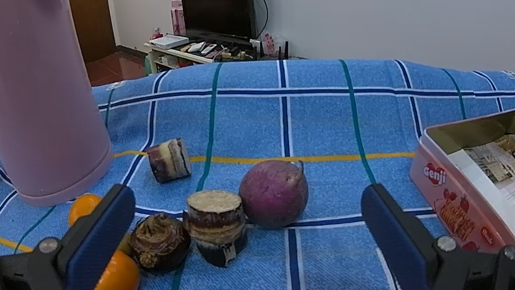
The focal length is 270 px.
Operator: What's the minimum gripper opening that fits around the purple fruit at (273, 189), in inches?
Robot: about 1.9in
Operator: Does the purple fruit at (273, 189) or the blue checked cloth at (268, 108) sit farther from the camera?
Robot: the blue checked cloth
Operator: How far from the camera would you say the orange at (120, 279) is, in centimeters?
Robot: about 13.0cm
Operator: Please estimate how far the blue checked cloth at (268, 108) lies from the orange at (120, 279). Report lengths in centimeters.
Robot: about 22.2cm
